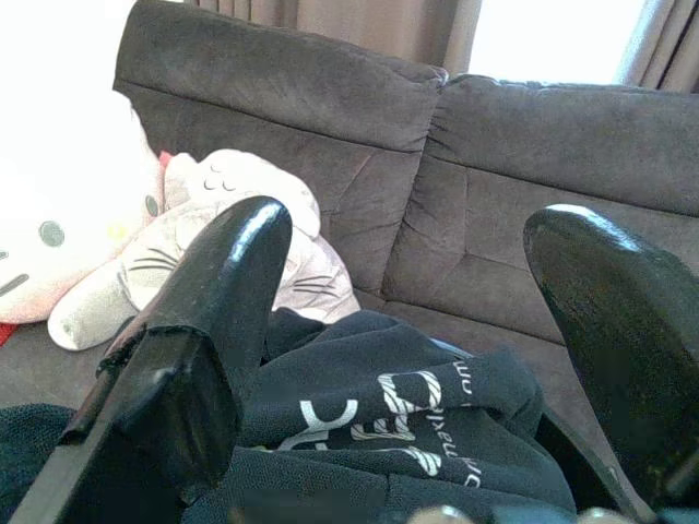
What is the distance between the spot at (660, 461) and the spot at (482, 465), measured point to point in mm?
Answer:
139 millimeters.
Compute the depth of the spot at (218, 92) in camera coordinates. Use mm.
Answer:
1052 millimeters.
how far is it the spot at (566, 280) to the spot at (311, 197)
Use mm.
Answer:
787 millimeters.
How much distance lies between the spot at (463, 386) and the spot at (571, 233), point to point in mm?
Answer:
158 millimeters.
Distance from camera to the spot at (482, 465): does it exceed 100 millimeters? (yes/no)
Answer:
Yes.
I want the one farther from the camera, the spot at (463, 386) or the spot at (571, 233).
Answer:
The spot at (463, 386).
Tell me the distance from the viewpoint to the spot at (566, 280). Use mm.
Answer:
87 millimeters.
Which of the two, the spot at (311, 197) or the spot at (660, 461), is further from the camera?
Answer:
The spot at (311, 197).
